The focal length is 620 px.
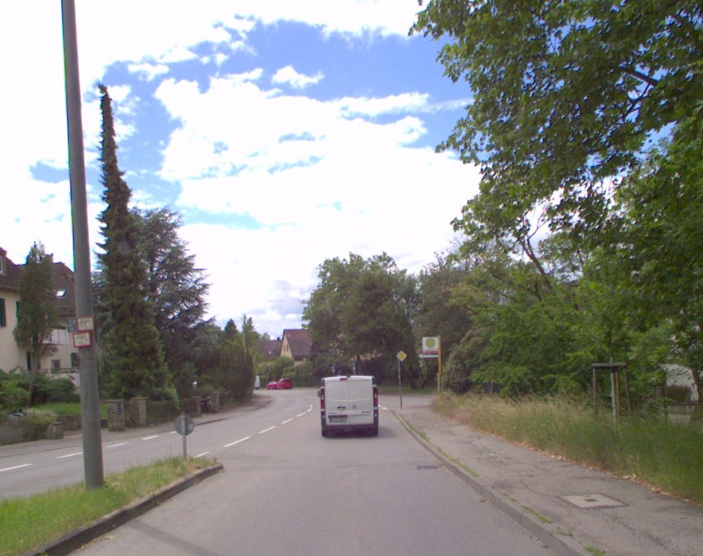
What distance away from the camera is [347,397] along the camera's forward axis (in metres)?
18.7

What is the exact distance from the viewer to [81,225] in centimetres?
867

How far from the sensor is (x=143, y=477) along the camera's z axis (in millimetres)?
8911

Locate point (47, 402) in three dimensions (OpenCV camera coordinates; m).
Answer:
(-17.89, 7.25, 35.26)

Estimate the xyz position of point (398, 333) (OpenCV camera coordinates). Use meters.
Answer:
(4.11, 5.11, 55.98)

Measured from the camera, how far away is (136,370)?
31.2m

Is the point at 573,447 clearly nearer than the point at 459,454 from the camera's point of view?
Yes

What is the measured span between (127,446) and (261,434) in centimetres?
432

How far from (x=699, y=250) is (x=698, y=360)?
5.58 feet

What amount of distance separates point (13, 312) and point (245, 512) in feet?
90.8

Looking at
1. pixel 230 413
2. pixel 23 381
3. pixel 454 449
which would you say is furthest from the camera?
pixel 230 413

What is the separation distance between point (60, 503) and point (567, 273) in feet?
81.3

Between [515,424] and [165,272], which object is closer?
[515,424]

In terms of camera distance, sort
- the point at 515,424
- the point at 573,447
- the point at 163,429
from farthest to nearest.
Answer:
the point at 163,429, the point at 515,424, the point at 573,447

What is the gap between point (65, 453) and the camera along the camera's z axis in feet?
57.1

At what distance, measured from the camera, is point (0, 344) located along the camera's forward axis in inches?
1331

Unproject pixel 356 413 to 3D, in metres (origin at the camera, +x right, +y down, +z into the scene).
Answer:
(0.14, 4.13, 18.62)

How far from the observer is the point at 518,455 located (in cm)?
1119

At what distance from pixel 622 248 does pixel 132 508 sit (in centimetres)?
876

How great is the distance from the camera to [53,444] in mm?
20869

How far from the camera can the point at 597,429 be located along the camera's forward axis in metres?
9.54

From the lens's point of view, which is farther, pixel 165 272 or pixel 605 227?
pixel 165 272

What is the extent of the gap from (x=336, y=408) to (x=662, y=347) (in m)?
9.03
